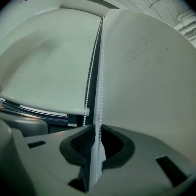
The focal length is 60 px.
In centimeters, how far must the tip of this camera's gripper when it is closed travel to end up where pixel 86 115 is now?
6.0

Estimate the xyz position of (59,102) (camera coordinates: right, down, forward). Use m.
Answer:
(-0.104, 0.013, 0.139)

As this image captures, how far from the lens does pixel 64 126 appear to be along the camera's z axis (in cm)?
17.5

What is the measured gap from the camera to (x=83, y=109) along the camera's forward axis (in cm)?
15.8

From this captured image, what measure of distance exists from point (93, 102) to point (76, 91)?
0.216 ft

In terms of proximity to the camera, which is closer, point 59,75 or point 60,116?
point 59,75

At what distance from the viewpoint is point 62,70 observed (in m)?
0.148

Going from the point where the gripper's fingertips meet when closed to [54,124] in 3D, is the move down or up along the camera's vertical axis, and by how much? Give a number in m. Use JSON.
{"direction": "down", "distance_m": 0.039}

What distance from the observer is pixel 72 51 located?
0.550 ft

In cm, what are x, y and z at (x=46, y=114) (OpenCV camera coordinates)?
(-19.0, 6.2, 17.1)

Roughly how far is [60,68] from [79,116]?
170mm

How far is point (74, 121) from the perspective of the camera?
187 mm

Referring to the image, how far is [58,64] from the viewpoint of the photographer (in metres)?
0.144

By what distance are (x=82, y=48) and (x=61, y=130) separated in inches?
12.63

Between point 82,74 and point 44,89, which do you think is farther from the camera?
point 82,74

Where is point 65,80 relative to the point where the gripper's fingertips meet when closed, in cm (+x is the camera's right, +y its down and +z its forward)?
(-8.8, -10.3, 4.2)

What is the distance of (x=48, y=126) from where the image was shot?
152 millimetres

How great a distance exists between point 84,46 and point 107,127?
0.963 ft

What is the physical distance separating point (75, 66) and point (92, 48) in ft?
0.438

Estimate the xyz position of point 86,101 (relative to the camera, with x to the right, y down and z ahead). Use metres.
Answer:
(-0.032, 0.012, 0.164)

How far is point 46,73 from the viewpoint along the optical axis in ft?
0.420

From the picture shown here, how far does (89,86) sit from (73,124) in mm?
144

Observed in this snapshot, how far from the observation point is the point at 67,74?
154 mm
